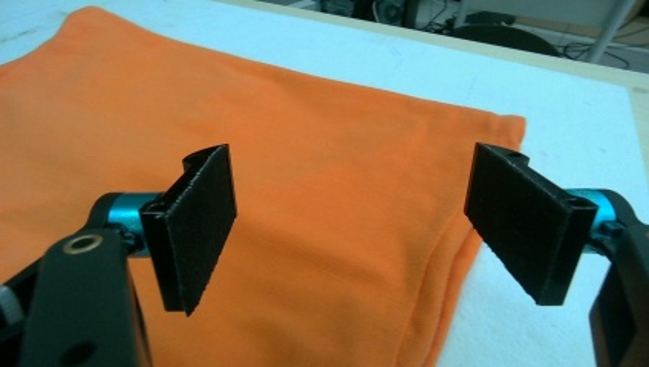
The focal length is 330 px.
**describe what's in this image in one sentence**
A gripper's two black jaws are open above a folded piece of fabric lying on a pale tabletop.

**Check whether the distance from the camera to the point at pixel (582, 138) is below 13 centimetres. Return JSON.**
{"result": false}

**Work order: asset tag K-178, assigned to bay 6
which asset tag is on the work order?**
The asset tag is K-178.

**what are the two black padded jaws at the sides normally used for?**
gripping and holding objects

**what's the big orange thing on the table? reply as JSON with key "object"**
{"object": "folded cloth"}

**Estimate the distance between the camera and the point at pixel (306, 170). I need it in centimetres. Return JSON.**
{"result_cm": 21.6}

